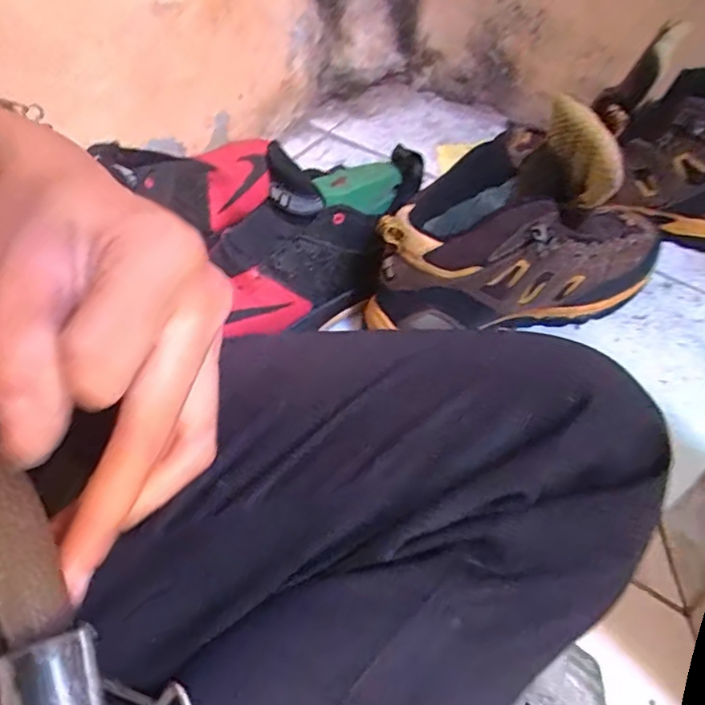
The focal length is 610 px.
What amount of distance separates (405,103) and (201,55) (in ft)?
0.998

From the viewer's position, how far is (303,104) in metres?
0.762

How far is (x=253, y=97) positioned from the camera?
2.286 feet

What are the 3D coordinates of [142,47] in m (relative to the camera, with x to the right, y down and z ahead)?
(-0.191, -0.277, 0.554)

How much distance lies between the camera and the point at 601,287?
54.1cm

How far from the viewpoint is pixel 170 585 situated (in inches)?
9.98

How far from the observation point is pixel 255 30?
2.113 ft

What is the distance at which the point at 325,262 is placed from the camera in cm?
50.8

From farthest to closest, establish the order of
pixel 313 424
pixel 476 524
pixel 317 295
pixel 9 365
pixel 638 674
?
pixel 317 295 → pixel 638 674 → pixel 313 424 → pixel 476 524 → pixel 9 365

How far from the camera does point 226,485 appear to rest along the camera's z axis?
0.859 feet

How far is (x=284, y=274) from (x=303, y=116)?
35.1cm

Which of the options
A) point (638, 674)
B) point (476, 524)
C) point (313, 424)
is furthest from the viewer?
point (638, 674)

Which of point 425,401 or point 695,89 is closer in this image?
point 425,401

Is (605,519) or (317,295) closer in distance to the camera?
(605,519)

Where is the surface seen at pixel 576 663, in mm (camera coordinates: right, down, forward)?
(128, 178, 349)

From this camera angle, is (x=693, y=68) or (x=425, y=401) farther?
(x=693, y=68)

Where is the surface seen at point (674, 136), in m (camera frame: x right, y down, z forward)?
(0.290, -0.194, 0.548)

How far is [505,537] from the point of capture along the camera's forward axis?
238mm

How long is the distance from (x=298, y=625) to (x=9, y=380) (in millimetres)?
150

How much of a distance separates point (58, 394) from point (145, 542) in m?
0.121

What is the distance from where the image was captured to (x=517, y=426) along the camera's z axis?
24.7 cm

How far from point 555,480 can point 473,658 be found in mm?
77

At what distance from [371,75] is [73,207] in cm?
72.2
